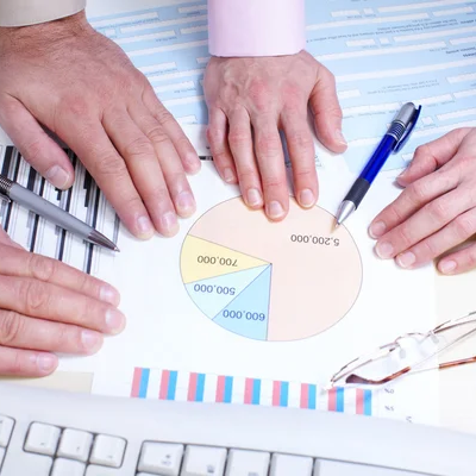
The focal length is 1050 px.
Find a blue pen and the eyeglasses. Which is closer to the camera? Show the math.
Blue pen: pixel (380, 158), depth ≈ 78.8 cm
Eyeglasses: pixel (419, 352), depth ≈ 70.3 cm
Compare the depths: 70.3 < 78.8
Answer: eyeglasses
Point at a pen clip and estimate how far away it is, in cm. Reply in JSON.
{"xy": [407, 130], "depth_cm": 81.0}
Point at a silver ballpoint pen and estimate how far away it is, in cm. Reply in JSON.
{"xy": [29, 200], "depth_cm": 75.1}
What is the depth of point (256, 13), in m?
0.844
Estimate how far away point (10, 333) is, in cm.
68.7
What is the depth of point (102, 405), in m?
0.634
